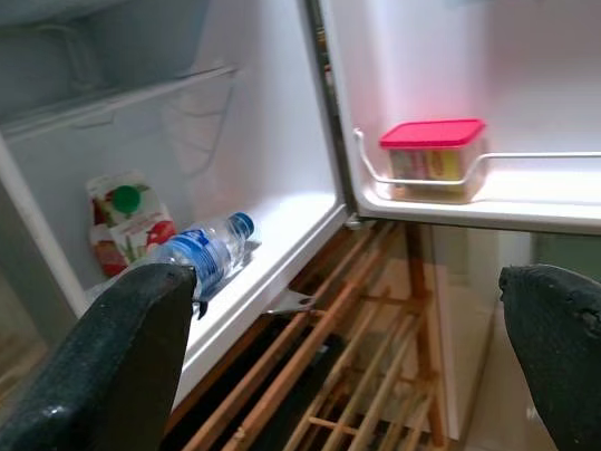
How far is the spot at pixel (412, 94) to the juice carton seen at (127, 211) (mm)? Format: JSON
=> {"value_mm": 320}
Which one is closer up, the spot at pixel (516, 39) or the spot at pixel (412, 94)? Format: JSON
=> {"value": "spot at pixel (516, 39)"}
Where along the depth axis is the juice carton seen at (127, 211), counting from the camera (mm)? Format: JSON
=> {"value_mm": 462}
